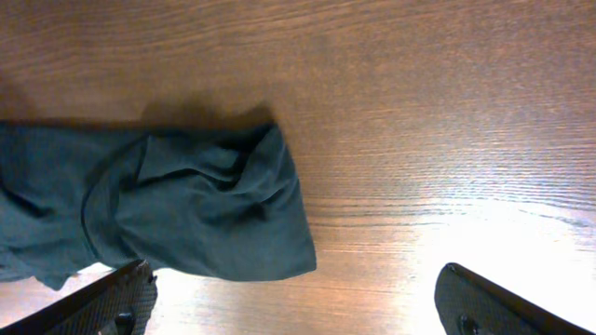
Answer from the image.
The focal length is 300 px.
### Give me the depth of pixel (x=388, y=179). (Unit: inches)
10.2

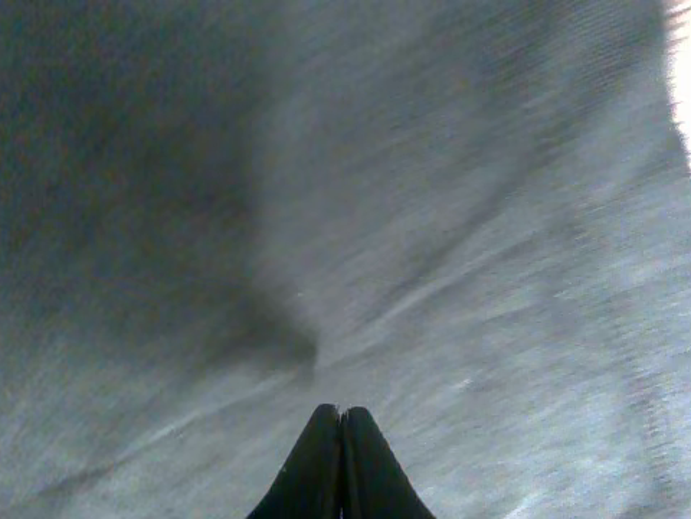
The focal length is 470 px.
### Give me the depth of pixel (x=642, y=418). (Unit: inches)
4.7

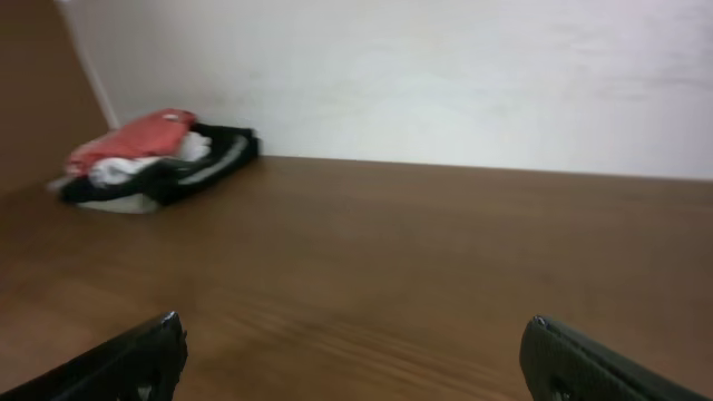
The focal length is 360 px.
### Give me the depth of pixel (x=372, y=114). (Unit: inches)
25.6

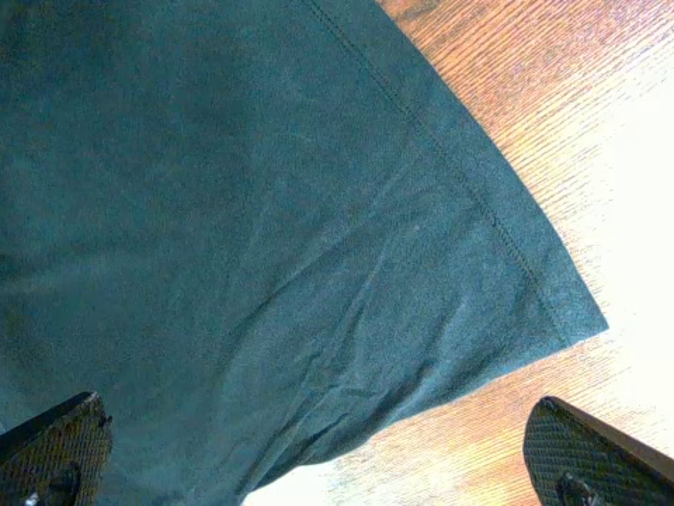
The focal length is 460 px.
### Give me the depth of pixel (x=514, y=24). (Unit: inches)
8.5

